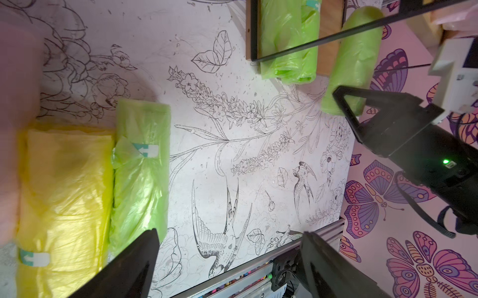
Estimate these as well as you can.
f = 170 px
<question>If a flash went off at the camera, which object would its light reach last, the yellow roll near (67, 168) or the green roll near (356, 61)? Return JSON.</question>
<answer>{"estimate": "the green roll"}</answer>
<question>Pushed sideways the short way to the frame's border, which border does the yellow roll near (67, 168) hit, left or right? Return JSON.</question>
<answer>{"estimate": "left"}</answer>
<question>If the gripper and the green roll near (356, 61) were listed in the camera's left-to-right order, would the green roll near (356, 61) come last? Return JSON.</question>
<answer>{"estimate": "yes"}</answer>
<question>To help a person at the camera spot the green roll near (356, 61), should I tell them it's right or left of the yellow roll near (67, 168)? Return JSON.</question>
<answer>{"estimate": "right"}</answer>
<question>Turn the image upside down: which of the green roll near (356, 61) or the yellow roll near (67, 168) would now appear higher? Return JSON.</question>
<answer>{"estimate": "the yellow roll"}</answer>
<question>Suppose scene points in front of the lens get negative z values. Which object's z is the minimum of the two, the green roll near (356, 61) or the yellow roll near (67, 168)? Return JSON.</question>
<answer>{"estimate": "the green roll"}</answer>
